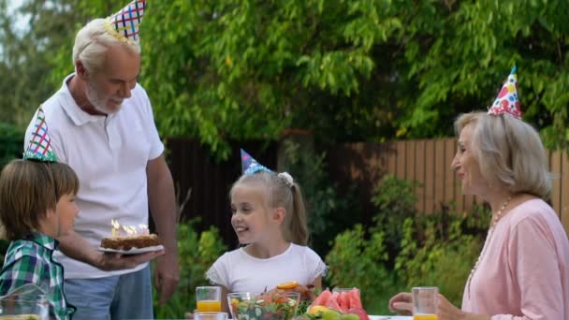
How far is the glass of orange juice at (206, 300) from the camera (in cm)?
589.0
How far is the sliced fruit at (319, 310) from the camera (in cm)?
518.8
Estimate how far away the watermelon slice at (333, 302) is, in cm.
551.9
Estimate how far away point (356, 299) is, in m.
5.618
